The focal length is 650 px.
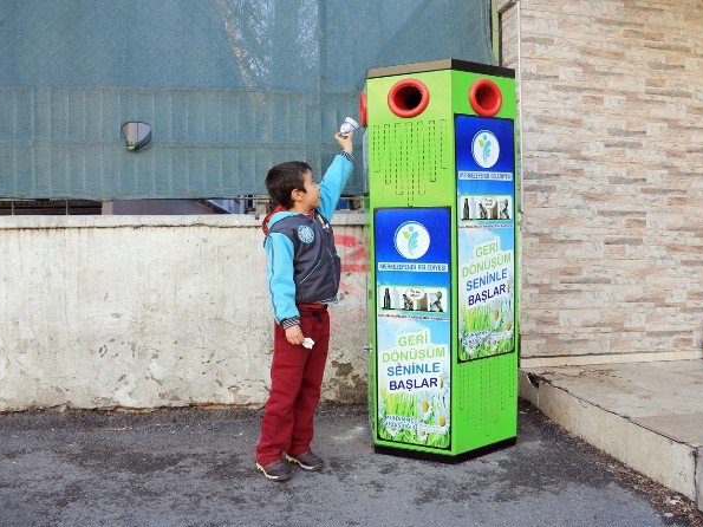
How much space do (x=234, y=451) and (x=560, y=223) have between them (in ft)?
9.53

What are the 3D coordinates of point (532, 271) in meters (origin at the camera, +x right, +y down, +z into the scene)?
(1.37, 0.06, 4.91)

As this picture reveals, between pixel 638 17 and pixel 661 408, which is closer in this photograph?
pixel 661 408

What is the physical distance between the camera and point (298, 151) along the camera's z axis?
4.75 meters

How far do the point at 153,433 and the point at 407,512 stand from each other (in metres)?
1.94

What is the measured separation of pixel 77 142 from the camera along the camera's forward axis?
457 cm

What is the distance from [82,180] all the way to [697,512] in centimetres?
420

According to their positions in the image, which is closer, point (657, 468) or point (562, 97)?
point (657, 468)

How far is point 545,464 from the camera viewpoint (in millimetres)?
3601

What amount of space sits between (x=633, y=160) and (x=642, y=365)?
1.61 m

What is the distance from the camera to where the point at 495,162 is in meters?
3.67

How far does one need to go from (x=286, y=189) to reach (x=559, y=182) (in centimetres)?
244

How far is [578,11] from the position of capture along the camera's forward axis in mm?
4983

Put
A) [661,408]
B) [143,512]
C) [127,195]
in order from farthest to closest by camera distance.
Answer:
[127,195]
[661,408]
[143,512]

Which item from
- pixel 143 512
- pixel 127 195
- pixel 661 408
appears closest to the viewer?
pixel 143 512

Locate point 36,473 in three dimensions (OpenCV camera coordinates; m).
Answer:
(-1.70, 1.13, 3.52)

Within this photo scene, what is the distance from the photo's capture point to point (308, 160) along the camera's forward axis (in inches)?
187

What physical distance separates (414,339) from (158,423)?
191cm

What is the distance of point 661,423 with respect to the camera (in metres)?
3.44

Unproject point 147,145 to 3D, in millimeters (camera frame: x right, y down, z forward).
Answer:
(-1440, -829, 4601)

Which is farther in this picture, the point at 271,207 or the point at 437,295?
the point at 271,207

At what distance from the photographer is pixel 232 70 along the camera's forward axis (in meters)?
4.69

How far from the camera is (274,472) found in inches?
133
